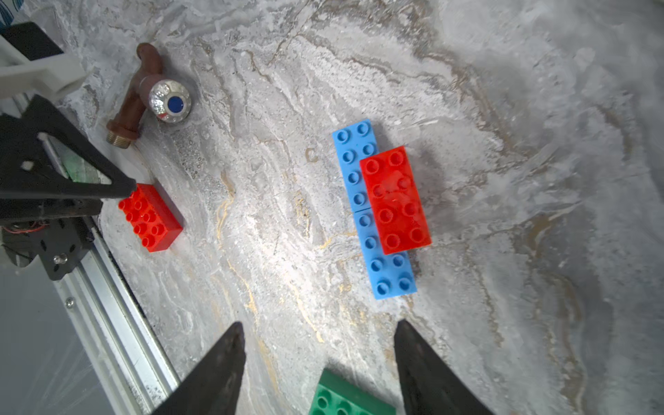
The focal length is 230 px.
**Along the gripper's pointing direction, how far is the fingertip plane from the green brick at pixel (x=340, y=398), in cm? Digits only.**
3.6

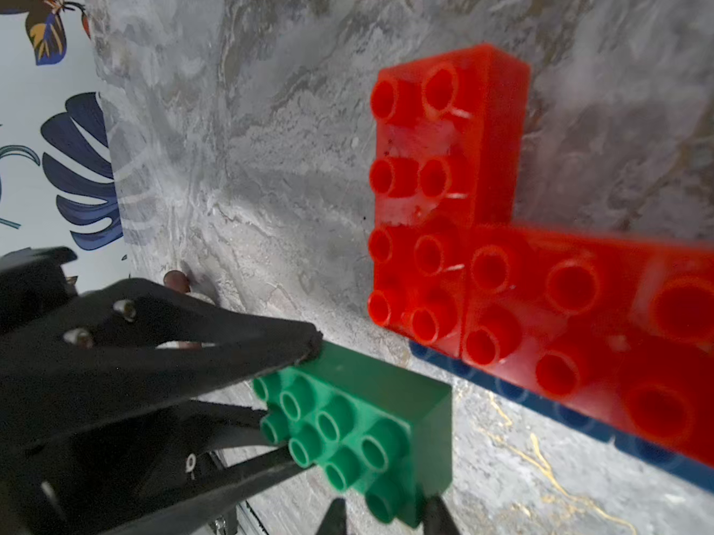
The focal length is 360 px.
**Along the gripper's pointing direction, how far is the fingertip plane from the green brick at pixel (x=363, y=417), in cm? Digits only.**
1.5

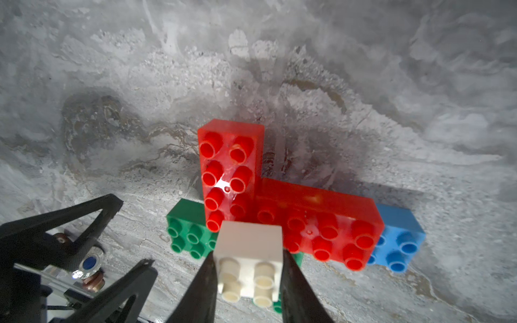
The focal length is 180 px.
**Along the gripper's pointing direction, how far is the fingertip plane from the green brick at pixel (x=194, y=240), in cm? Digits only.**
2.8

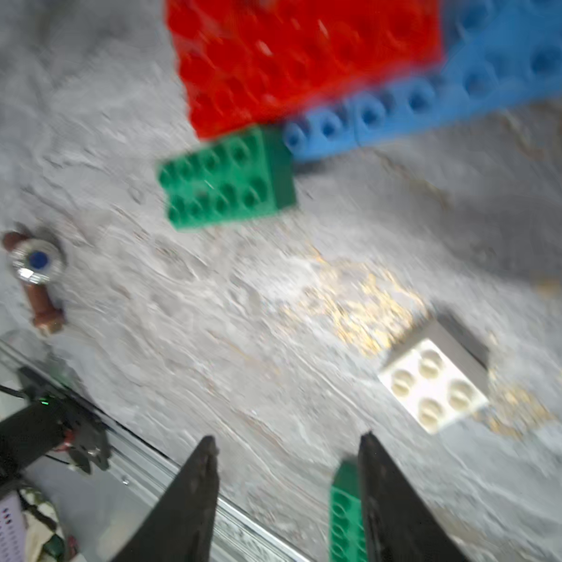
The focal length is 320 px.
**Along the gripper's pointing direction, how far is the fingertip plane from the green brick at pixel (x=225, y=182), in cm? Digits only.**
7.2

